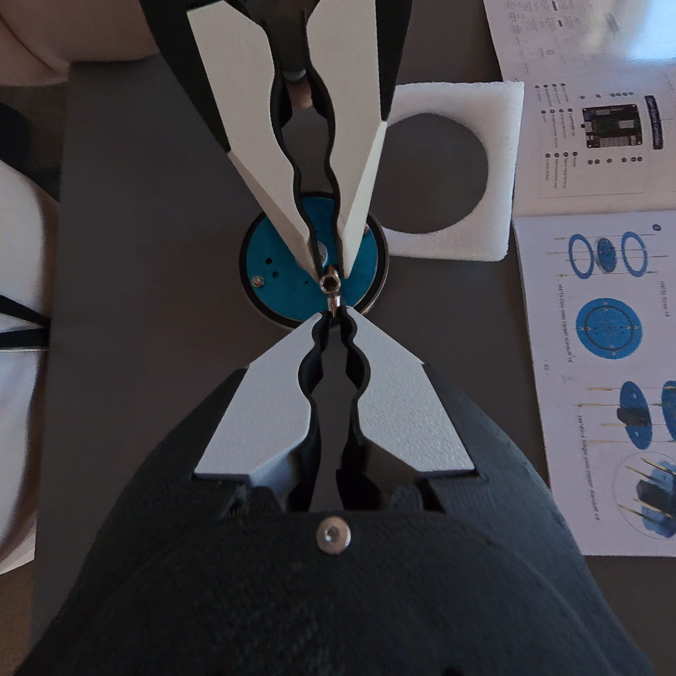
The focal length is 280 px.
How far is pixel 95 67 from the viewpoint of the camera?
0.245 meters

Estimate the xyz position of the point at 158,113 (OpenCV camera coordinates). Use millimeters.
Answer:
(-147, -184, 232)

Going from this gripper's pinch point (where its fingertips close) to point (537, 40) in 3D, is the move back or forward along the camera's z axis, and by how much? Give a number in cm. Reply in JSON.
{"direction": "forward", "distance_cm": 6.4}

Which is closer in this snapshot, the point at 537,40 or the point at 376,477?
the point at 376,477

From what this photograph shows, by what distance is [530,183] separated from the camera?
19.5cm

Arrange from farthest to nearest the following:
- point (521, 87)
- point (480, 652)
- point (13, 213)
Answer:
point (13, 213) → point (521, 87) → point (480, 652)

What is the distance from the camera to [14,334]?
188 mm

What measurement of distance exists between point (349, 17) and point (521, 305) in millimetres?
173

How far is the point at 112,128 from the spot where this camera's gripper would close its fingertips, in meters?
0.255

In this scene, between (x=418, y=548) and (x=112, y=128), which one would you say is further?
(x=112, y=128)

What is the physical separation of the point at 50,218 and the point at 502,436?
0.341m

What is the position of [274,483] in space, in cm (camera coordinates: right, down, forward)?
(-1.5, 3.5, 6.8)

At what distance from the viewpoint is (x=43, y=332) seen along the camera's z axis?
20.3 centimetres

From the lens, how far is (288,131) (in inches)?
8.75

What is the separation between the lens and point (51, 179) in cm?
135.3

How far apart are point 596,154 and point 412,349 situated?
18.1 centimetres

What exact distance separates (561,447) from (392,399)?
15.5 centimetres

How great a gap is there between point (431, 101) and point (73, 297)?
0.291 m

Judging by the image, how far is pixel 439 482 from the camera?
0.063 m

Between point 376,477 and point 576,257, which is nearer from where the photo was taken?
point 376,477

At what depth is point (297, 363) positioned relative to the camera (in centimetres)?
9.7

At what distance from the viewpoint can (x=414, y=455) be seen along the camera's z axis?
6.8 cm

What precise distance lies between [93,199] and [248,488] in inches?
10.76

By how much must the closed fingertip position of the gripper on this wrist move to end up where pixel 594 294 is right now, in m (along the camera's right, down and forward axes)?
(0.169, -0.015, 0.032)

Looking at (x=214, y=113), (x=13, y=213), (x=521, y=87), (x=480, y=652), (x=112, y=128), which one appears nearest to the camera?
(x=480, y=652)

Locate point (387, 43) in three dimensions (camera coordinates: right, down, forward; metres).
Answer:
(0.018, -0.105, 0.101)

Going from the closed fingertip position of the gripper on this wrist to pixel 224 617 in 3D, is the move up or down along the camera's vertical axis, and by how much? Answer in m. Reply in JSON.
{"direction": "down", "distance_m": 0.054}
